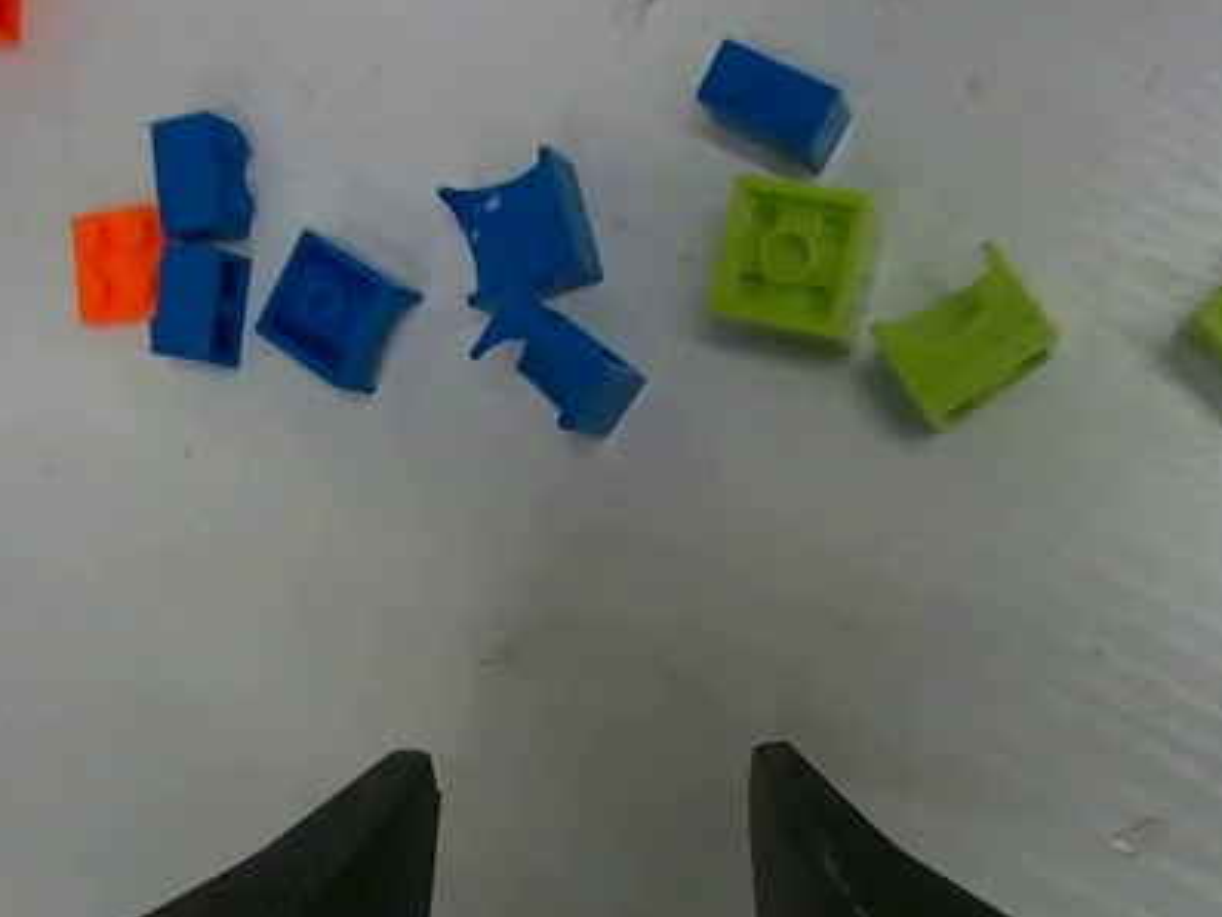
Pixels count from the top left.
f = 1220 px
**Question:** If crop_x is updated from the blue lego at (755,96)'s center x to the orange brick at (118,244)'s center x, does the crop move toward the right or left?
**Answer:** left

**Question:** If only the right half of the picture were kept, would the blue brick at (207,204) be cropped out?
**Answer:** yes

